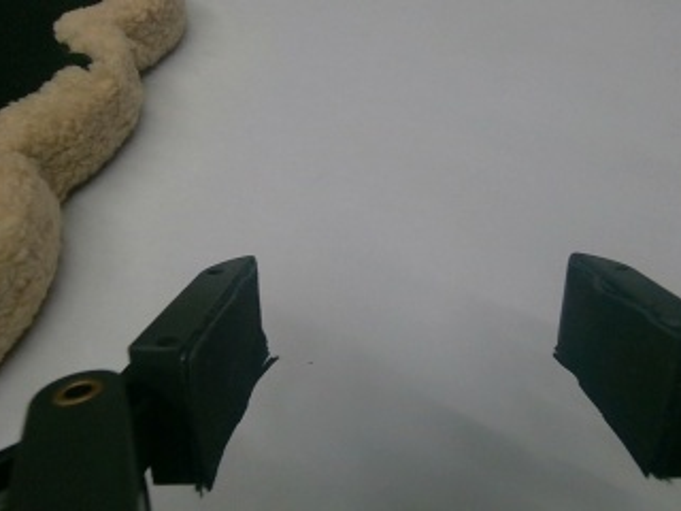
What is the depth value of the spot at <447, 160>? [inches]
7.6 in.

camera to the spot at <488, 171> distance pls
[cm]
The camera is 18.8 cm from the spot at <488, 171>.

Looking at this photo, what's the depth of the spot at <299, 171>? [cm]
About 18.7 cm from the camera.

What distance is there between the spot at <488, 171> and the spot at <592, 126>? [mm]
It comes to 67 mm.

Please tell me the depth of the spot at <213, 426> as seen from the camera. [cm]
7.5 cm.

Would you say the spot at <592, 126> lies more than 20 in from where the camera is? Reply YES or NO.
NO.

